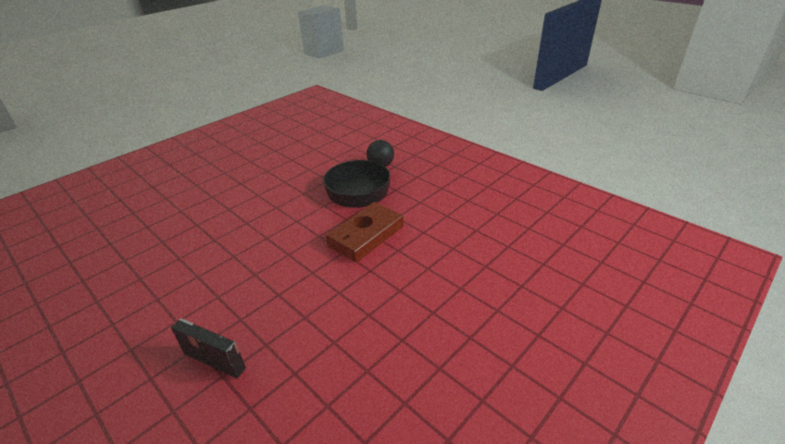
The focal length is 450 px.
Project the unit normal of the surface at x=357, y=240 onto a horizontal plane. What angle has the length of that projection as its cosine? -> 90°
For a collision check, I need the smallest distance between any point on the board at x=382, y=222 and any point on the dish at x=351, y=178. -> 1.3 cm
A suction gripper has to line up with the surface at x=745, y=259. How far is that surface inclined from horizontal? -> 0°
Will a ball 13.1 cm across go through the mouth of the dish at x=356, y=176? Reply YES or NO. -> NO
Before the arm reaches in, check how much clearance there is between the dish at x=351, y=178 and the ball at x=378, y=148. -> 0.5 cm
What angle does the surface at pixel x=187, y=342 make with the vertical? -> 0°
